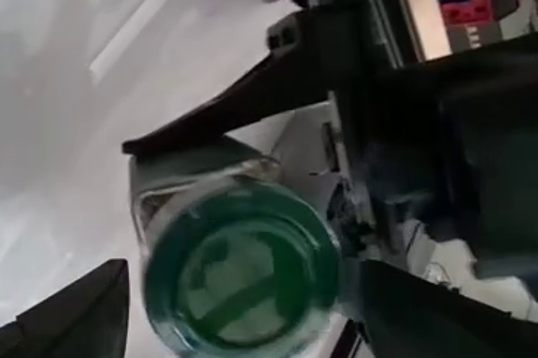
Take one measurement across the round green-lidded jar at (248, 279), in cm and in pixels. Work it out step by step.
Real span ~ 4.7 cm
Edge pixels: (149, 255), (334, 301)
Apparent span = sqrt((334 - 149)**2 + (301 - 255)**2) = 191 px
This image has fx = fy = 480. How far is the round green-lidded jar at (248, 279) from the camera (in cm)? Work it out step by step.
Distance from the camera = focal length * real span / apparent span = 480 * 4.7 / 191 = 11.8 cm
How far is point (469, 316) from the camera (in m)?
0.076
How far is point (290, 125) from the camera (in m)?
0.426
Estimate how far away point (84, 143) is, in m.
0.293
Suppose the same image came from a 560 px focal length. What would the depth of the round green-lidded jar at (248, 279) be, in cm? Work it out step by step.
Distance from the camera = focal length * real span / apparent span = 560 * 4.7 / 191 = 13.8 cm
